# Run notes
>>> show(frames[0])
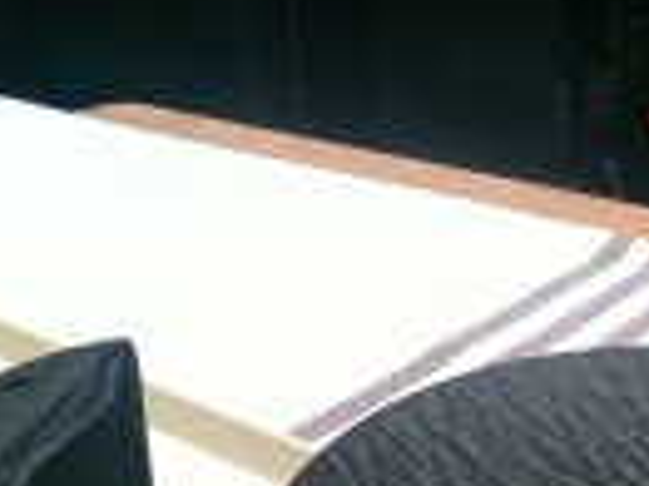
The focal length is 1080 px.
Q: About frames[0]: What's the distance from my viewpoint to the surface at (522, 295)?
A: Around 43 cm.
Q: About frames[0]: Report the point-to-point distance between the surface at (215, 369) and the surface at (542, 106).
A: roughly 137 cm
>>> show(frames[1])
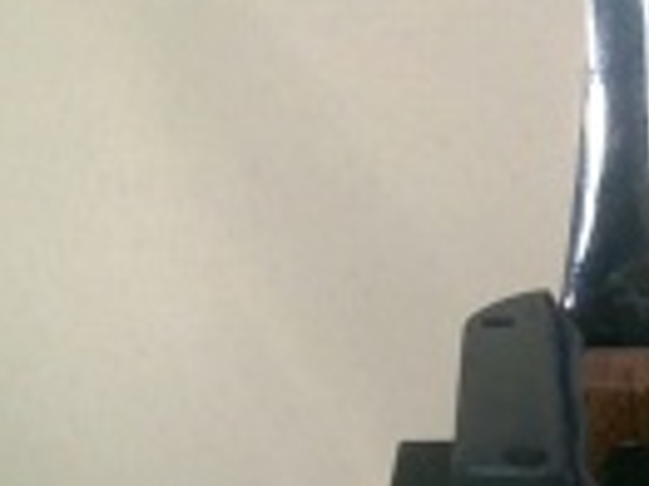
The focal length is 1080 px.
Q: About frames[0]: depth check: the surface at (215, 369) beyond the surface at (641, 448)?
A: Yep.
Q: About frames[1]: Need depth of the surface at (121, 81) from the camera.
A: About 25 cm.
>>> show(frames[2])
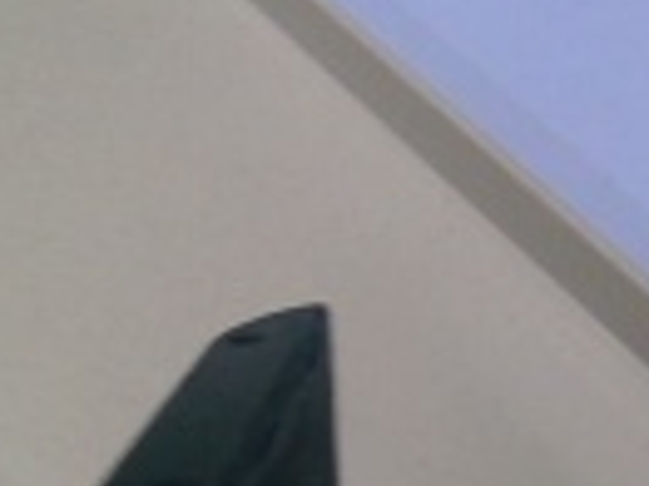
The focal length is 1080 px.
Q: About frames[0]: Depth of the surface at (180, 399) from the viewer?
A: Depth: 34 cm.
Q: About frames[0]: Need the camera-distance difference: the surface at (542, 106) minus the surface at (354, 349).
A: Depth difference is 128 cm.
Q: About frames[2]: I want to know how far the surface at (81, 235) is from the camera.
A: Roughly 23 cm from the viewpoint.
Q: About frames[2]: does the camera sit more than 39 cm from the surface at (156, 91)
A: Nope.
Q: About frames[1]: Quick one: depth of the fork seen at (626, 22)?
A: Looks like 9 cm.
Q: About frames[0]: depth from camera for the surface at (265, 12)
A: Looks like 147 cm.
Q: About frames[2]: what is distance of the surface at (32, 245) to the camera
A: Looks like 23 cm.
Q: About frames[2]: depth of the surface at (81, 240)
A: About 23 cm from the camera.
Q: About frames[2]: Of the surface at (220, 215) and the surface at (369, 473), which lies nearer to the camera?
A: That's the surface at (369, 473).
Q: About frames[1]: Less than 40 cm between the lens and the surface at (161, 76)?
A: Yep.
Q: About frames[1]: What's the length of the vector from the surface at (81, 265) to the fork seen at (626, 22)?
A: Straight line: 17 cm.
